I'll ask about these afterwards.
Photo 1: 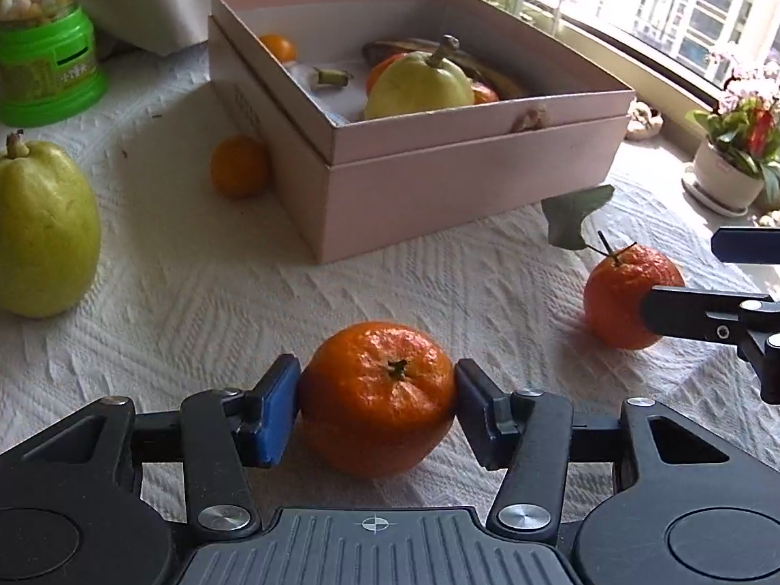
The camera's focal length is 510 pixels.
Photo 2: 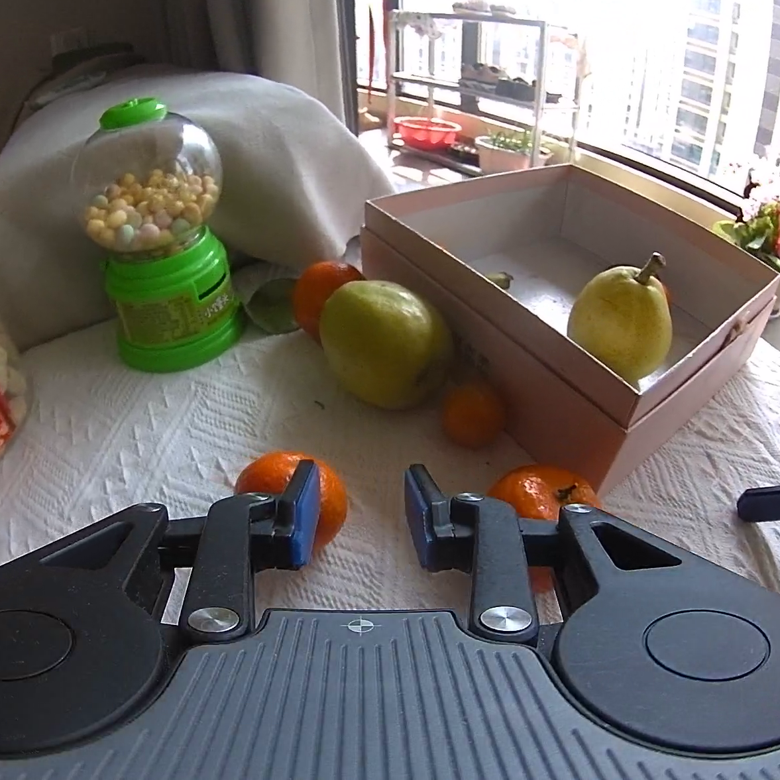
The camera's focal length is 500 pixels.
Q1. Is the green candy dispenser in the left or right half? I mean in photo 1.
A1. left

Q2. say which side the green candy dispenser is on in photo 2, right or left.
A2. left

